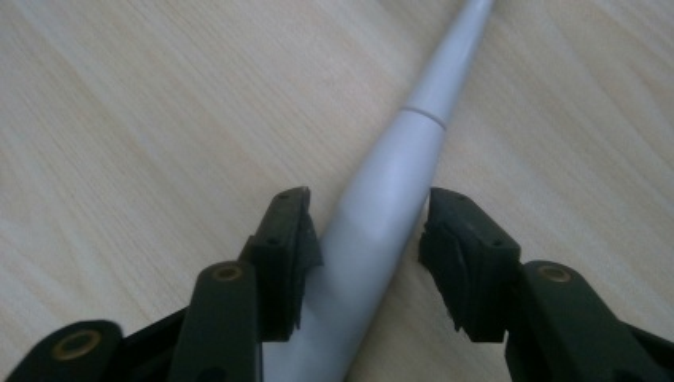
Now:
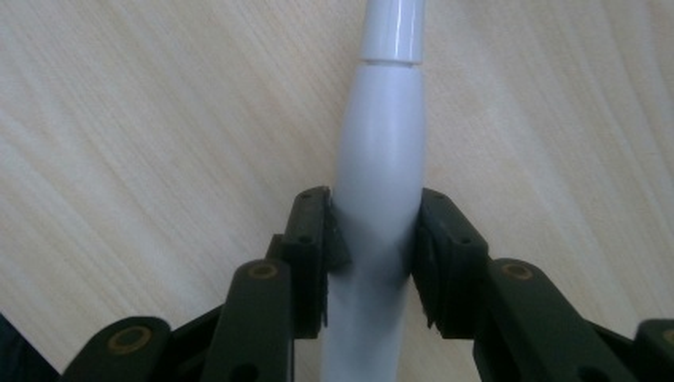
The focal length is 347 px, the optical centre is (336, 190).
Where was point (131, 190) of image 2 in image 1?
hidden
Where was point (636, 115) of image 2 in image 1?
out of view
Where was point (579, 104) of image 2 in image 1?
[653, 163]
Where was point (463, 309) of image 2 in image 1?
on the gripper
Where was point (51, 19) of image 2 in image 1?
[130, 185]
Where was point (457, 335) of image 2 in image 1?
on the gripper
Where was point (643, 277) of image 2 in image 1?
out of view
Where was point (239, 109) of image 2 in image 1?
hidden
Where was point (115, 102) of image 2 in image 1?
[186, 248]
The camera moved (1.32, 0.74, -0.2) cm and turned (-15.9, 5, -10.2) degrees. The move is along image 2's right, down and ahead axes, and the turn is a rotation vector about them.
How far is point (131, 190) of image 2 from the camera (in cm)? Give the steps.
In image 1: hidden, so can't triangulate
Depth ≈ 12.9 cm
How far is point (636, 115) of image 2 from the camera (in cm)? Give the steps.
In image 1: out of view, so can't triangulate
Depth ≈ 12.7 cm
